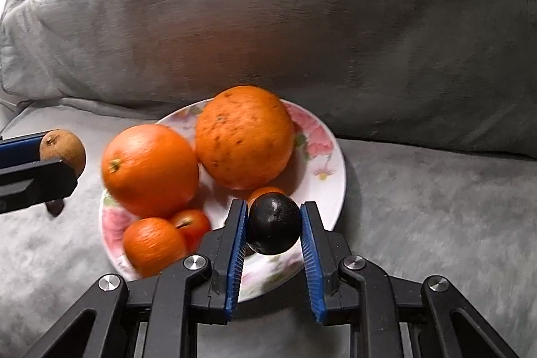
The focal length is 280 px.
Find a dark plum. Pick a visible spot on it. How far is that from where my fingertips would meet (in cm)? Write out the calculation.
Where the fingertips would meet: pixel (272, 215), depth ≈ 12.9 cm
Dark plum: pixel (273, 224), depth ≈ 10.9 cm
Forward = object depth − fingertip depth = 10.9 − 12.9 = -2.0 cm
Right of the fingertips ≈ 0.0 cm
Down from the fingertips ≈ -0.2 cm
Straight-line distance = √(forward² + right² + down²) = √((-2.0)² + 0.0² + (-0.2)²) = 2.0 cm
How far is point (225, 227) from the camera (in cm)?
9.8
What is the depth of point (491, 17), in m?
0.124
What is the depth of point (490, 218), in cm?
14.9
